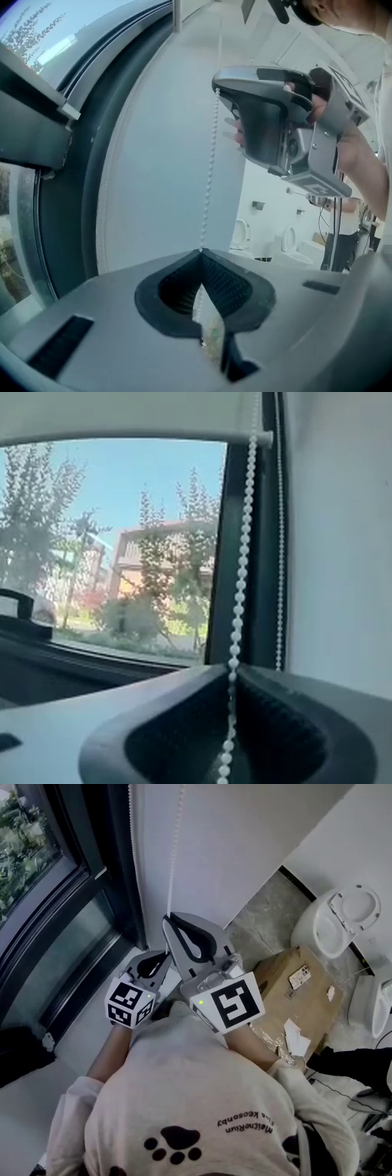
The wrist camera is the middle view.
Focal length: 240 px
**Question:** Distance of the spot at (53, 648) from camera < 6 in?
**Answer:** No

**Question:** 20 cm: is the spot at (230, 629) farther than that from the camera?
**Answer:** Yes

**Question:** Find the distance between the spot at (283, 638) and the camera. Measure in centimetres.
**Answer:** Approximately 24.9 cm

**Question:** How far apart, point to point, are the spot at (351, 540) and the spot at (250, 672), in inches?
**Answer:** Approximately 3.7 in

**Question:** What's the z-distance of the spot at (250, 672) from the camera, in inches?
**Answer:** Approximately 4.0 in

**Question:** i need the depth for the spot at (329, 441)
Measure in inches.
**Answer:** Approximately 5.8 in

